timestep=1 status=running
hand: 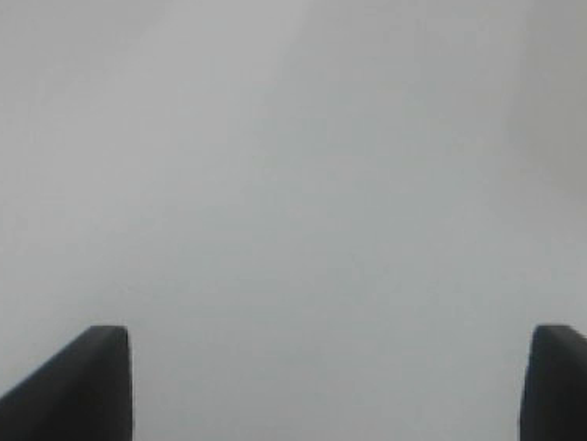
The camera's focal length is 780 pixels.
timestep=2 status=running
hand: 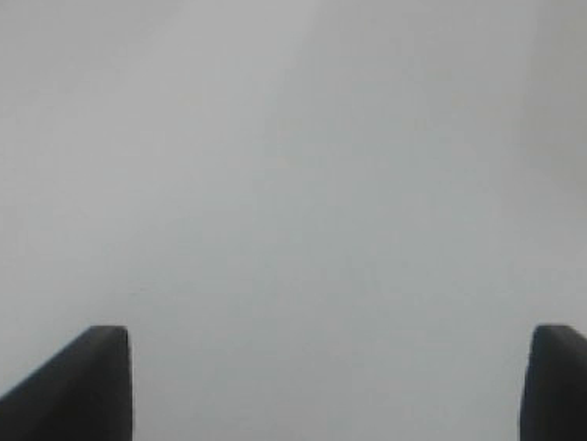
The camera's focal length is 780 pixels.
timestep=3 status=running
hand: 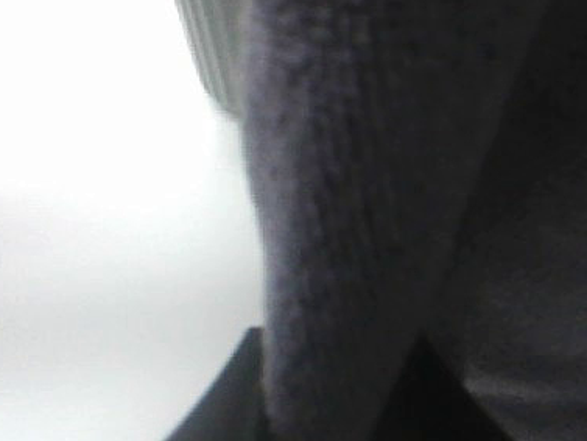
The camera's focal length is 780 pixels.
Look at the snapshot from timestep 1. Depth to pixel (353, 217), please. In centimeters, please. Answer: About 45.0 centimetres.
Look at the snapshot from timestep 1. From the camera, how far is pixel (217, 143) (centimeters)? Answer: About 48.9 centimetres.
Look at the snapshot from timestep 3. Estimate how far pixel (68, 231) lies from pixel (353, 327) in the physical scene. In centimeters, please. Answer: About 25.6 centimetres.
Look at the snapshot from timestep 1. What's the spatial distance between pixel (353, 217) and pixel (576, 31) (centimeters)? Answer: About 23.3 centimetres.
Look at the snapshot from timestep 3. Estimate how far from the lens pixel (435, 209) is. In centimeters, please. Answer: About 9.8 centimetres.
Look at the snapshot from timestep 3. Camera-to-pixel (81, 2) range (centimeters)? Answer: About 46.9 centimetres.
